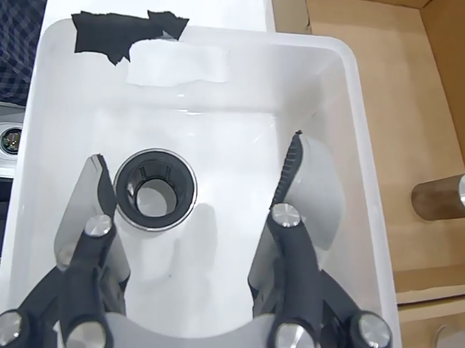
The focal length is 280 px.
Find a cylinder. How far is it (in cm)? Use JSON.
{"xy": [457, 201], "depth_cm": 22.3}
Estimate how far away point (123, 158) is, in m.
0.243
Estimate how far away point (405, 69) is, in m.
0.311
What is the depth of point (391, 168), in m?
0.275
